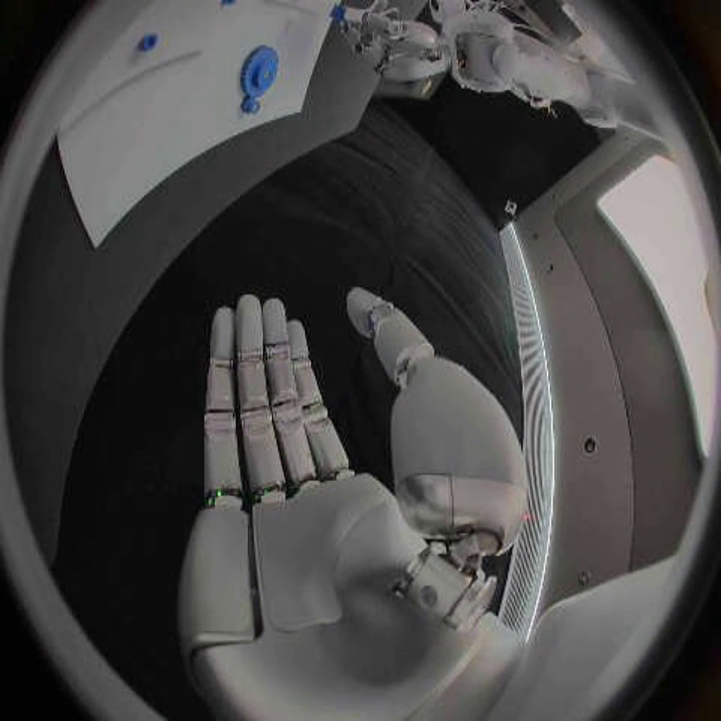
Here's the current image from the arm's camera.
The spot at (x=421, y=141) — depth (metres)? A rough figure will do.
About 1.64 metres.
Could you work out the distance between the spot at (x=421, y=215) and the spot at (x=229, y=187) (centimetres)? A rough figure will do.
I'd say 118 centimetres.
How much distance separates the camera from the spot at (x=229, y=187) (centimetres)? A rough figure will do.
I'd say 26 centimetres.
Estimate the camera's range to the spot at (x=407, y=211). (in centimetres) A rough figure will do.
Depth: 107 centimetres.
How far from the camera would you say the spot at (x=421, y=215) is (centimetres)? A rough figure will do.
112 centimetres or so.
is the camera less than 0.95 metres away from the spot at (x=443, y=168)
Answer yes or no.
No
